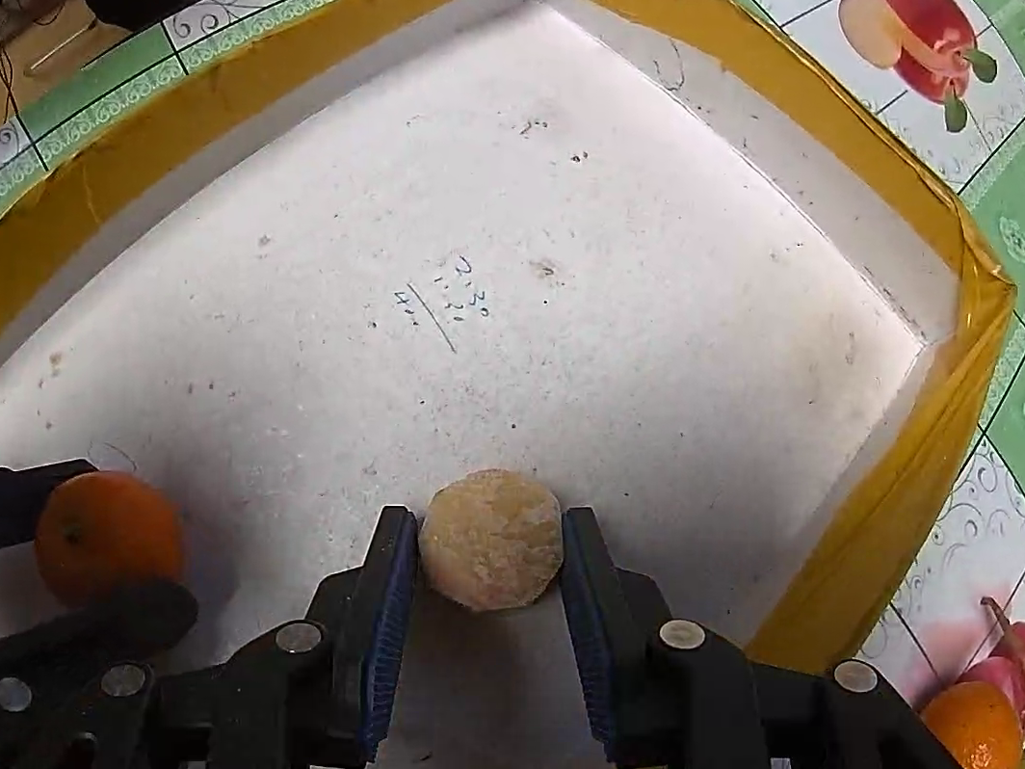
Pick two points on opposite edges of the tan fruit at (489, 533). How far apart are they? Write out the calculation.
Physical size ≈ 2.9 cm
Edge pixels: (488, 469), (492, 611)
Size in pixels = √((492 − 488)² + (611 − 469)²) = 142 px
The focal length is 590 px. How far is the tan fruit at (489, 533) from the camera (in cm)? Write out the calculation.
Distance = focal length × physical size ÷ size in pixels = 590 × 2.9 ÷ 142 = 12.0 cm
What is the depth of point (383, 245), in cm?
15.1
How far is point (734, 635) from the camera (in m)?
0.118
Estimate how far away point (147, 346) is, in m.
0.141
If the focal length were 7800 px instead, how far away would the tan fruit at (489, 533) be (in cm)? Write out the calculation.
Distance = focal length × physical size ÷ size in pixels = 7800 × 2.9 ÷ 142 = 159.3 cm
